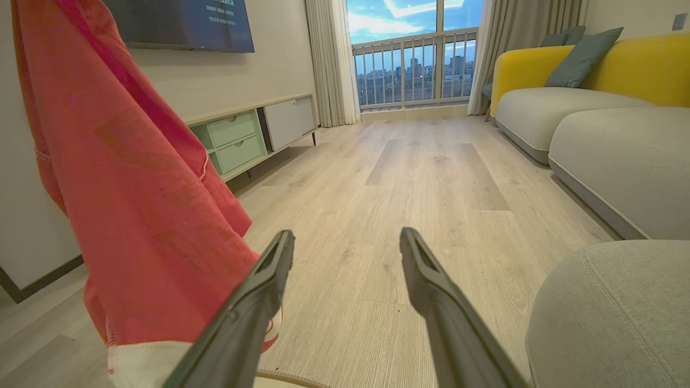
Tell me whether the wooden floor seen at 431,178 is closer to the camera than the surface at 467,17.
Yes
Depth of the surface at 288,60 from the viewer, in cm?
Around 281.0 cm
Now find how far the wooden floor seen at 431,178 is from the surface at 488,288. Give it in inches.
Around 36.1 in
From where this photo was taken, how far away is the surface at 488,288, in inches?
Around 31.5 in
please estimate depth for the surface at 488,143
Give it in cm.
Around 214.1 cm
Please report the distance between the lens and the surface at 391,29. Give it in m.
Around 3.414 m
